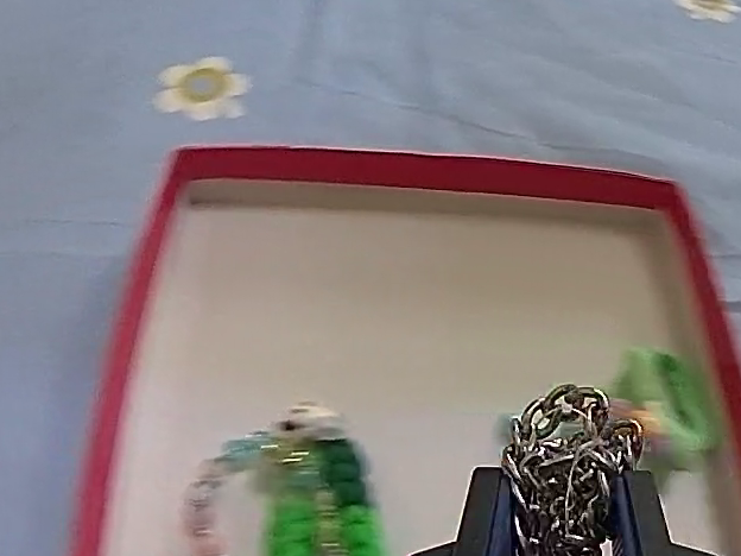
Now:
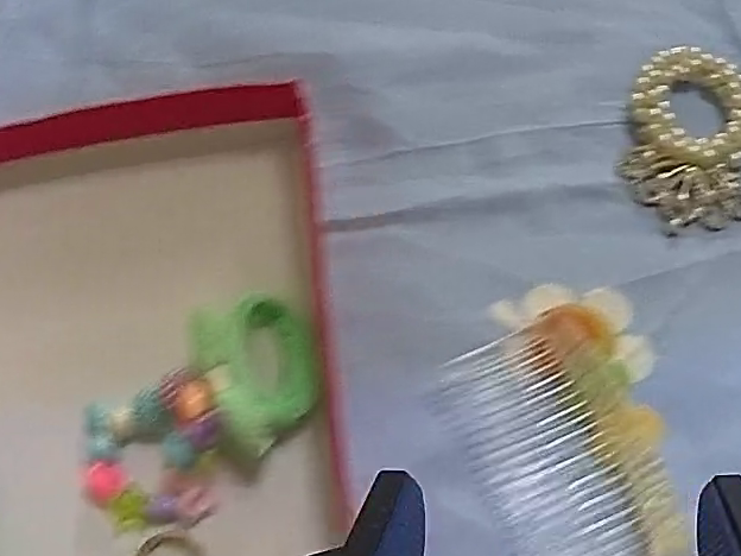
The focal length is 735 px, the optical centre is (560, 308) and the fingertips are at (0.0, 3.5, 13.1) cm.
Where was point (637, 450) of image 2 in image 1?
out of view
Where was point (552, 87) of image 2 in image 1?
out of view
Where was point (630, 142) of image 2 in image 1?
out of view
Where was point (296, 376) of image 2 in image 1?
[698, 417]
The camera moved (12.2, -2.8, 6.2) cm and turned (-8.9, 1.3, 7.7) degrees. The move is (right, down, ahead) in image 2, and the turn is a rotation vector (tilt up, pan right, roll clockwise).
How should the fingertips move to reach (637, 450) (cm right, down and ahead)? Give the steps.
In image 1: out of view, so can't triangulate
Estimated depth ~ 21.3 cm
Right of the camera = (x - centre x) * depth / focal length = (637 - 560) * 21.3 / 735 = 2.2 cm
Down from the camera = (y - centre y) * depth / focal length = (450 - 308) * 21.3 / 735 = 4.1 cm
Offset = (right, down, depth) - fingertips = (2.2, 4.1, 21.3) - (0.0, 3.5, 13.1) = (2.2, 0.6, 8.2) cm
Is that point where the fingertips would close? no
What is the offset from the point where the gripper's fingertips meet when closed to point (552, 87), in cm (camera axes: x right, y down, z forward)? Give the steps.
In image 1: out of view, so can't triangulate
Estimated depth ~ 28.7 cm
Right of the camera ~ -0.3 cm
Down from the camera ~ -8.9 cm
Offset = (right, down, depth) - fingertips = (-0.3, -8.9, 28.7) - (0.0, 3.5, 13.1) = (-0.3, -12.4, 15.6) cm
Is that point where the fingertips would close? no
